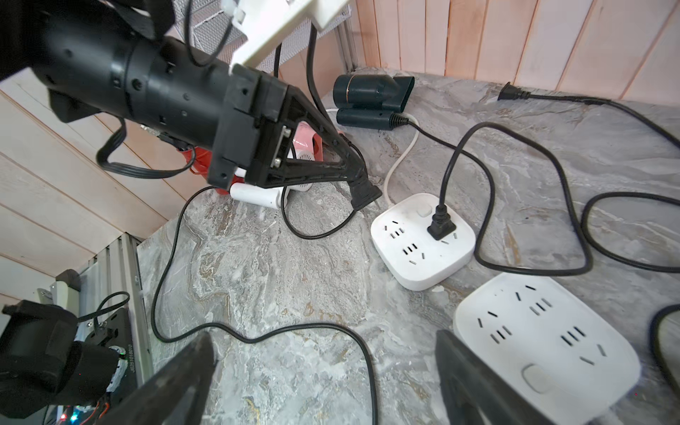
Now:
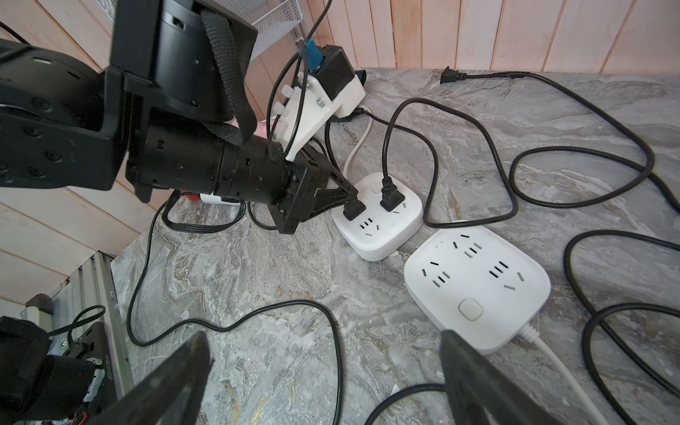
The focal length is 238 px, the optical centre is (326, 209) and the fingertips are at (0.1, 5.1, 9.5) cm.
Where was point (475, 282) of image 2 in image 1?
[543, 346]
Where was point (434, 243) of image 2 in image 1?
[492, 290]
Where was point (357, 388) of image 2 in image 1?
out of view
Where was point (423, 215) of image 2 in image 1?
[474, 250]
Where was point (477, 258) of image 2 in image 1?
[545, 317]
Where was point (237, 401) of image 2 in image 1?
[260, 422]
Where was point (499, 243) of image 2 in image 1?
[573, 303]
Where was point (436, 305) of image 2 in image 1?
[495, 365]
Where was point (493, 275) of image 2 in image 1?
[566, 342]
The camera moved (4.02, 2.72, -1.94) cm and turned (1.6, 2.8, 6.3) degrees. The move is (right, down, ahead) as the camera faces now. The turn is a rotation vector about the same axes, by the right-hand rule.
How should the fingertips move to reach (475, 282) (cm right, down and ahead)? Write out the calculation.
In image 1: (543, 346)
Lens distortion: small
With the camera's turn undone = (543, 346) rotated by (-1.6, -2.8, -6.3) degrees = (539, 325)
Shift in x = 539 − 475 = 64 px
Pixels from centre = 539 − 326 = 213 px
Depth = (focal length × move right − pixels from centre × move ahead) / shift = (238 × 4.02 − 213 × (-1.94)) / 64 = (956.76 − (-413.22)) / 64 = 1369.98 / 64 = 21.4 cm
Right of the camera ≈ 13.5 cm
Down from the camera ≈ 6.1 cm
From the fingertips = (right, down, depth) − fingertips = (13.5, 6.1, 21.4) − (0.1, 5.1, 9.5) = (13.4, 1.0, 11.9) cm
Between the fingers? no
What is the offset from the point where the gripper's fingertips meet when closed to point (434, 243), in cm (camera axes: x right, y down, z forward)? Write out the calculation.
In image 1: (492, 290)
Lens distortion: small
With the camera's turn undone = (492, 290) rotated by (-1.6, -2.8, -6.3) degrees = (485, 277)
Shift in x = 485 − 434 = 51 px
Pixels from centre = 485 − 326 = 159 px
Depth = (focal length × move right − pixels from centre × move ahead) / shift = (238 × 4.02 − 159 × (-1.94)) / 51 = (956.76 − (-308.46)) / 51 = 1265.22 / 51 = 24.8 cm
Right of the camera ≈ 11.3 cm
Down from the camera ≈ 3.3 cm
From the fingertips = (right, down, depth) − fingertips = (11.3, 3.3, 24.8) − (0.1, 5.1, 9.5) = (11.2, -1.8, 15.3) cm
Between the fingers? no
